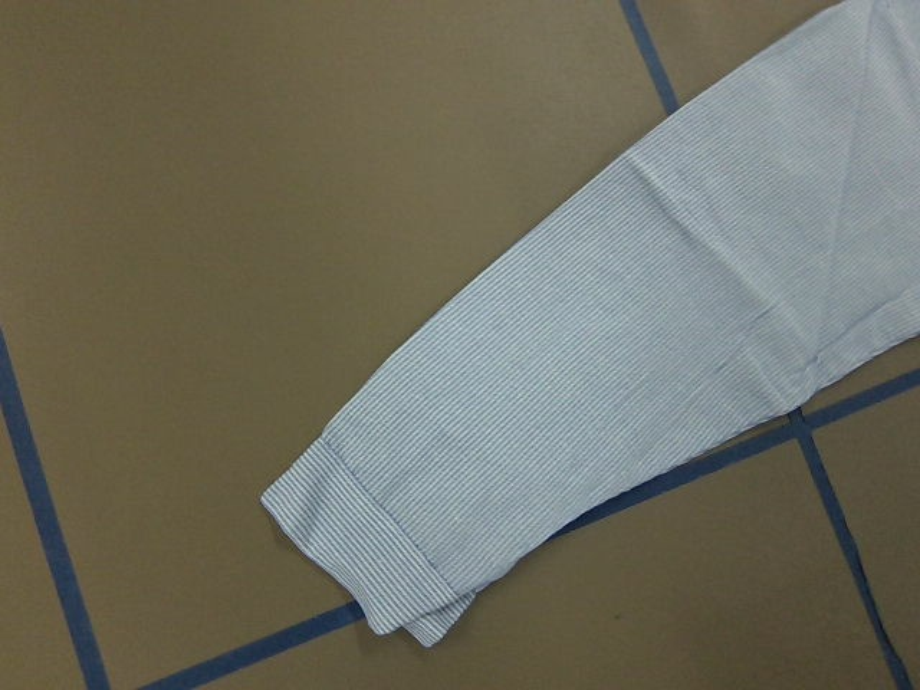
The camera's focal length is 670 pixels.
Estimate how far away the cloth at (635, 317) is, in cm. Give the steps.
Real size ≈ 16.2 cm
Endpoints: (561, 207), (719, 442)
Size in the image = √((719 - 561)² + (442 - 207)²) = 283 px
Distance from the camera = focal length · real size / size in the image = 670 · 16.2 / 283 = 38.4 cm
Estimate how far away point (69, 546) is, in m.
0.33
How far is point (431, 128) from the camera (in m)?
0.39
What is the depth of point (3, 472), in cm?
32.5
